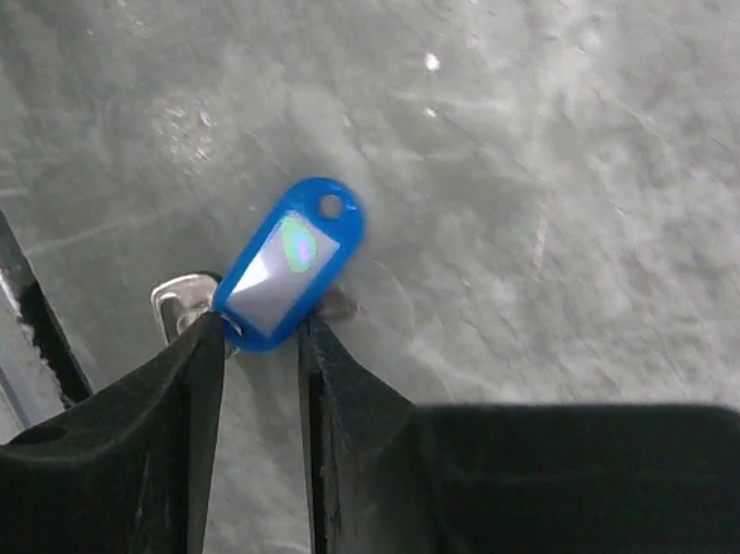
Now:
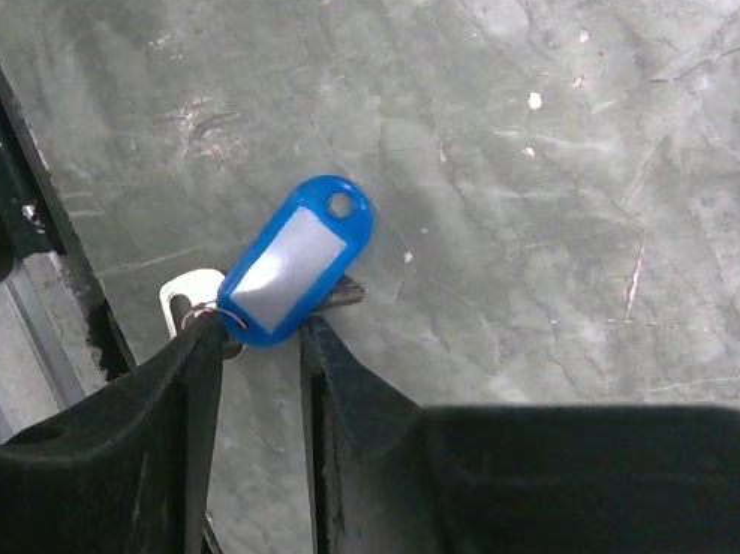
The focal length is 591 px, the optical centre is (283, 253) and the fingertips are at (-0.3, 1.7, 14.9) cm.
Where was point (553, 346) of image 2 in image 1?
[466, 307]
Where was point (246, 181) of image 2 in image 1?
[160, 154]
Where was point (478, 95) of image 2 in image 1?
[377, 58]
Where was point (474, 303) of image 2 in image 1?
[387, 267]
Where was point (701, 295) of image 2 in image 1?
[605, 251]
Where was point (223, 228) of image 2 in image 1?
[141, 201]
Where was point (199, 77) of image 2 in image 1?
[109, 52]
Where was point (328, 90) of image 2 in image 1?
[233, 60]
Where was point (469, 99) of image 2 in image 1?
[369, 63]
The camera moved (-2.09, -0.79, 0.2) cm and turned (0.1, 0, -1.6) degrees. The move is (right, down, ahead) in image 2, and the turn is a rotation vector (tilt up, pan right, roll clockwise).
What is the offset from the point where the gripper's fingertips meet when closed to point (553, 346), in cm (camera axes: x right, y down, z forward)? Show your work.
Same point in image 1: (466, 307)
Lens distortion: small
Corrected for the turn = (466, 307) rotated by (-0.1, 0, 1.6) degrees = (464, 313)
Shift in x = 464 − 553 = -89 px
Pixels from centre = 464 − 283 = 181 px
Depth = (focal length × move right − pixels from centre × move ahead) ÷ shift = (591 × (-2.09) − 181 × 0.2) ÷ (-89) = (-1235.19 − 36.2) ÷ (-89) = -1271.39 ÷ (-89) = 14.3 cm
Right of the camera = (x − centre x) × depth ÷ focal length = (553 − 283) × 14.3 ÷ 591 = 6.5 cm
Down from the camera = (y − centre y) × depth ÷ focal length = (346 − 253) × 14.3 ÷ 591 = 2.3 cm
From the fingertips = (right, down, depth) − fingertips = (6.5, 2.3, 14.3) − (-0.3, 1.7, 14.9) = (6.8, 0.6, -0.6) cm
Is that point where the fingertips would close? no
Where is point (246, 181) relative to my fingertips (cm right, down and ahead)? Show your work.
Same point in image 1: (160, 154)
Lens distortion: small
Corrected for the turn = (160, 154) rotated by (-0.1, 0, 1.6) degrees = (163, 152)
Shift in x = 163 − 246 = -83 px
Pixels from centre = 163 − 283 = -120 px
Depth = (focal length × move right − pixels from centre × move ahead) ÷ shift = (591 × (-2.09) − (-120) × 0.2) ÷ (-83) = (-1235.19 − (-24)) ÷ (-83) = -1211.19 ÷ (-83) = 14.6 cm
Right of the camera = (x − centre x) × depth ÷ focal length = (246 − 283) × 14.6 ÷ 591 = -0.9 cm
Down from the camera = (y − centre y) × depth ÷ focal length = (181 − 253) × 14.6 ÷ 591 = -1.8 cm
From the fingertips = (right, down, depth) − fingertips = (-0.9, -1.8, 14.6) − (-0.3, 1.7, 14.9) = (-0.6, -3.5, -0.3) cm
Is that point where the fingertips would close? no
